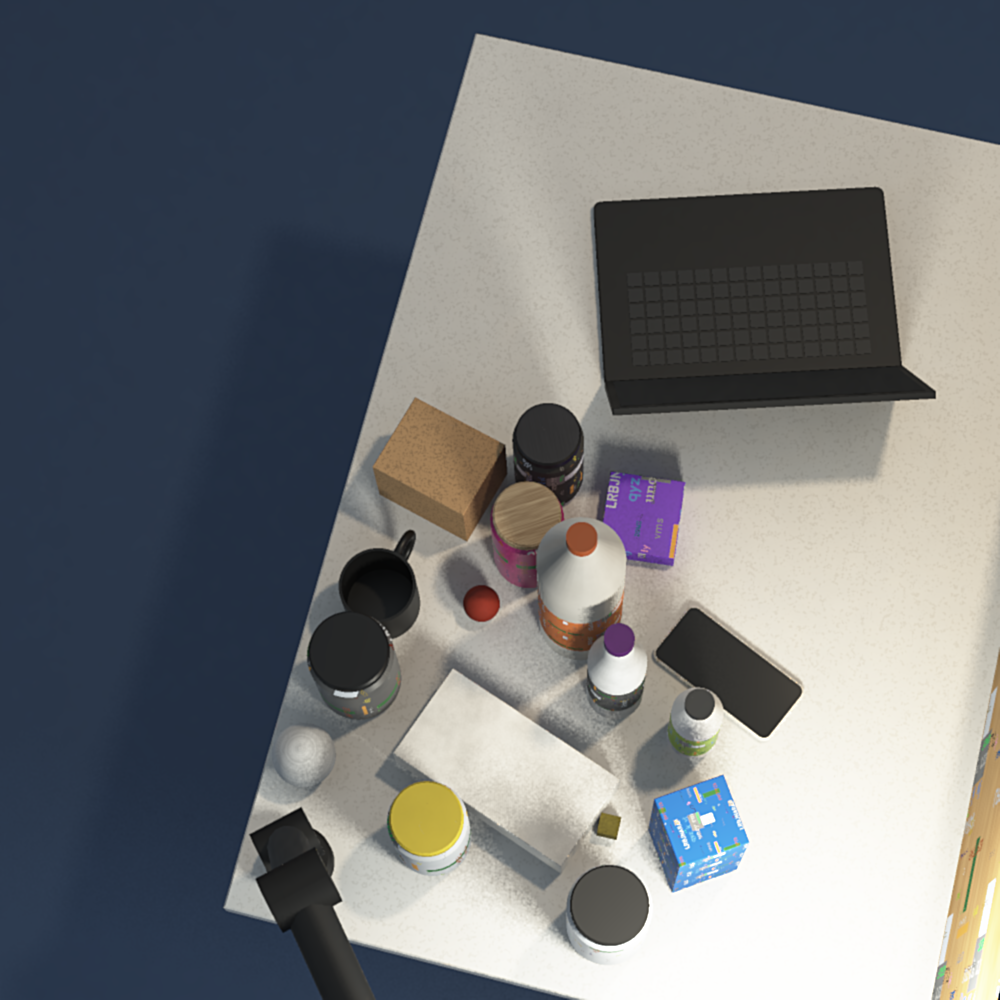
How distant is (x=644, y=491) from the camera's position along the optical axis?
2470 mm

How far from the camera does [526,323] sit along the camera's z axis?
2563mm

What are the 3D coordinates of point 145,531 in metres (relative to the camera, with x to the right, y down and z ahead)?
(-0.518, 0.046, 3.341)

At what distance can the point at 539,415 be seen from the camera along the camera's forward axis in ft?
7.789

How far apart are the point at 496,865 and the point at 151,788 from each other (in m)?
0.976

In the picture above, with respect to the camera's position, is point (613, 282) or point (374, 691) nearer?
point (374, 691)

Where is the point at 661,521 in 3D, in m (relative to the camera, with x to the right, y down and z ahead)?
(0.174, 0.023, 2.460)

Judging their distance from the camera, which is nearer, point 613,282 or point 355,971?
point 355,971

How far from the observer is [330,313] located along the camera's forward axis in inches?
135.32

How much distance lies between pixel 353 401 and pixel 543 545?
1206mm

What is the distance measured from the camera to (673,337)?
2.539m

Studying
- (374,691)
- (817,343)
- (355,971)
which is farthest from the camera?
(817,343)

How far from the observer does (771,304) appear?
2.548m

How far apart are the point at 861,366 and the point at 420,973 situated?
112.6 centimetres

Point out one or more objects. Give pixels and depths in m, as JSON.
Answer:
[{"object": "jar", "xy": [549, 450], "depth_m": 2.362}, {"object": "cube", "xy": [609, 826], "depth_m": 2.368}]

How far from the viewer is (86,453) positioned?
3.380 meters

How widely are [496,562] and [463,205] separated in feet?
1.426

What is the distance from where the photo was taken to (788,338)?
99.81 inches
